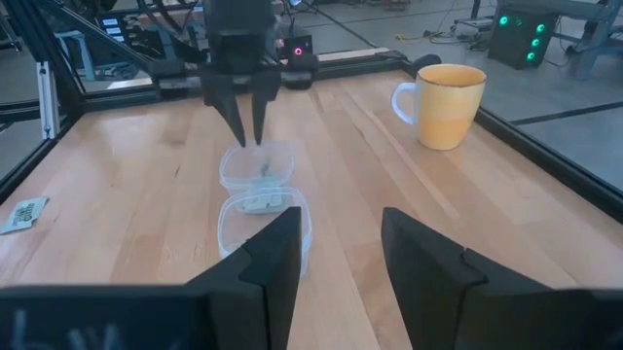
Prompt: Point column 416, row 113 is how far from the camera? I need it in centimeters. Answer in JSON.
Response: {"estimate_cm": 45.8}

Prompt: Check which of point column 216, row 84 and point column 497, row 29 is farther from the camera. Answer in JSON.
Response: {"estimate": "point column 497, row 29"}

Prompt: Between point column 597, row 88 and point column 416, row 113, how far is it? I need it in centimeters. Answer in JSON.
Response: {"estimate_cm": 366.3}

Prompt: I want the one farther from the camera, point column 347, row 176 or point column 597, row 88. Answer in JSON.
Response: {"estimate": "point column 597, row 88"}

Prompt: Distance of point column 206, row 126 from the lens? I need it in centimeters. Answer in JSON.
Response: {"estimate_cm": 58.5}

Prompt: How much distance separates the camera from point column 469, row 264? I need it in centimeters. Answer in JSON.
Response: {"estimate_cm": 6.6}

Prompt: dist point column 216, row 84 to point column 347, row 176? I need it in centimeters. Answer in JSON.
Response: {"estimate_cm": 20.7}

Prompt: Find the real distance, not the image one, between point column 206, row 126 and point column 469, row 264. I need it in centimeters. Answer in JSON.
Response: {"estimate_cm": 57.8}

